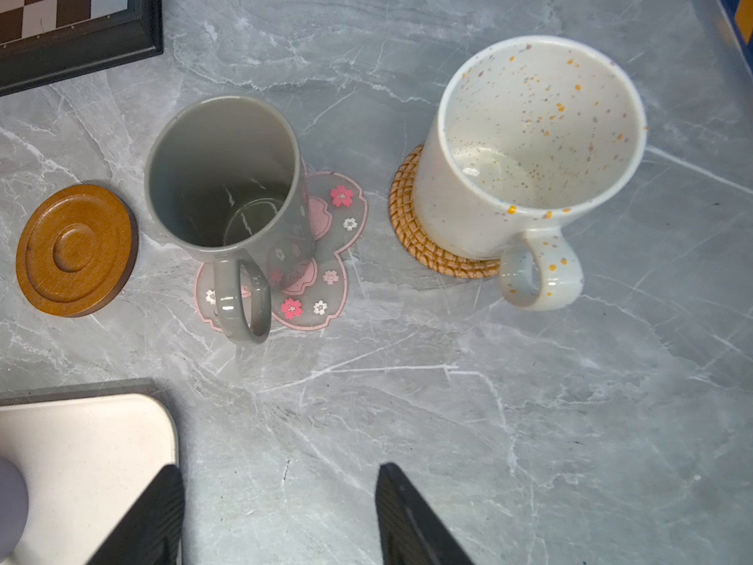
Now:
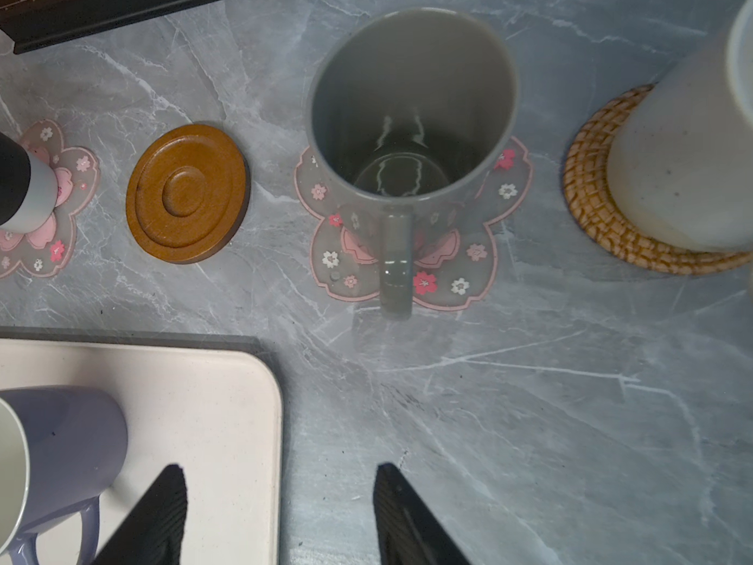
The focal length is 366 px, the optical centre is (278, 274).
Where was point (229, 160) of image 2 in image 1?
[115, 216]
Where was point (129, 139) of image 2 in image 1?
[19, 201]
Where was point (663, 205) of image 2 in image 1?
[441, 229]
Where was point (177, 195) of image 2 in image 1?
[68, 251]
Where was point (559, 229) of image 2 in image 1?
[391, 252]
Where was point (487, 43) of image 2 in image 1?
[278, 122]
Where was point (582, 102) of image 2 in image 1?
[399, 149]
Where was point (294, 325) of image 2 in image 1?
[185, 361]
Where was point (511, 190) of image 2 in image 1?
[353, 223]
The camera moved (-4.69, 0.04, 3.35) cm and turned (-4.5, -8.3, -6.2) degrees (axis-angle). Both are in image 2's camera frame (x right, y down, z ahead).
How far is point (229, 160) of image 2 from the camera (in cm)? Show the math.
Match in image 1: (115, 216)
Lens distortion: small, but non-square pixels can throw off triangulation
Estimated depth ≈ 28.8 cm
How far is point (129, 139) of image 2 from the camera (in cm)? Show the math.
Match in image 1: (19, 201)
Lens distortion: small, but non-square pixels can throw off triangulation
Estimated depth ≈ 33.6 cm
